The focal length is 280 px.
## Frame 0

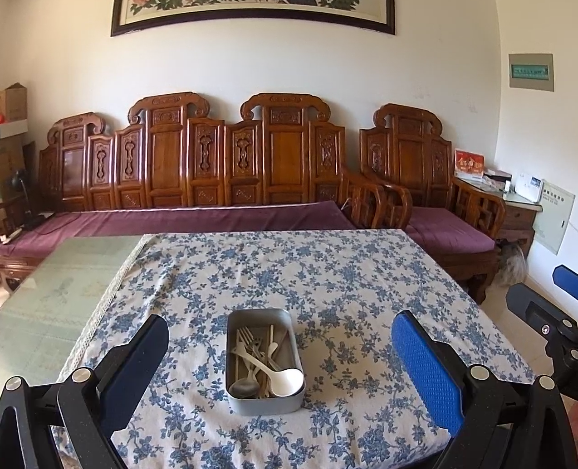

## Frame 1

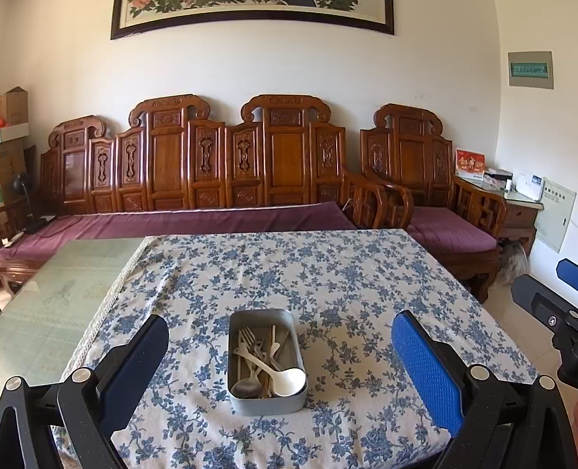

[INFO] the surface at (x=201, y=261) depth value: 79 centimetres
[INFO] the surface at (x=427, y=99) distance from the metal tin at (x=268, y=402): 194 centimetres
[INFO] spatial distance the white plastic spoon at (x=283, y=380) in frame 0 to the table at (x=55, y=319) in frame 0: 58 centimetres
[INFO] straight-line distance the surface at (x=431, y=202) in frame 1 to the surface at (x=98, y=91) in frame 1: 233 centimetres
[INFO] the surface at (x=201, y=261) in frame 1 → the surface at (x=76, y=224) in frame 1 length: 113 centimetres
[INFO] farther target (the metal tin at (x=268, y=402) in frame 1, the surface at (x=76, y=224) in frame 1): The surface at (x=76, y=224) in frame 1
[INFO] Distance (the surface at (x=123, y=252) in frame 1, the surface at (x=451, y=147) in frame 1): 200 centimetres
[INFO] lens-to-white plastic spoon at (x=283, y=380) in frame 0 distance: 41 centimetres
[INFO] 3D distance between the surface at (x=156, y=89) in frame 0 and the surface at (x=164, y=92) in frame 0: 6 centimetres
